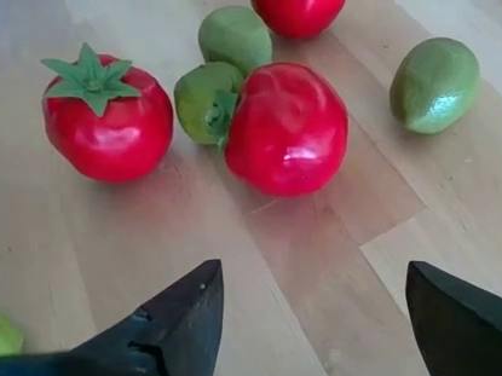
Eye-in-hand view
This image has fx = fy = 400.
1. Drawing a vertical divider line midway between the red tomato near column 287, row 138 and the green fruit near column 434, row 86, which side of it is the red tomato near column 287, row 138 on, left or right?
left
2. Suppose the red tomato near column 287, row 138 is moved to where the green fruit near column 434, row 86 now sits. Which way does it go in the image, left or right?
right
